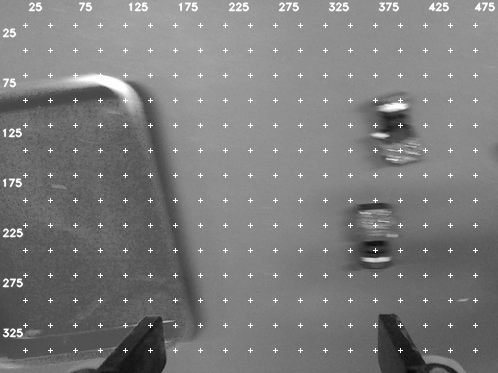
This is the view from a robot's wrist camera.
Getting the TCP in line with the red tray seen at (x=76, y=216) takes 26 centimetres to the left and 2 centimetres up.
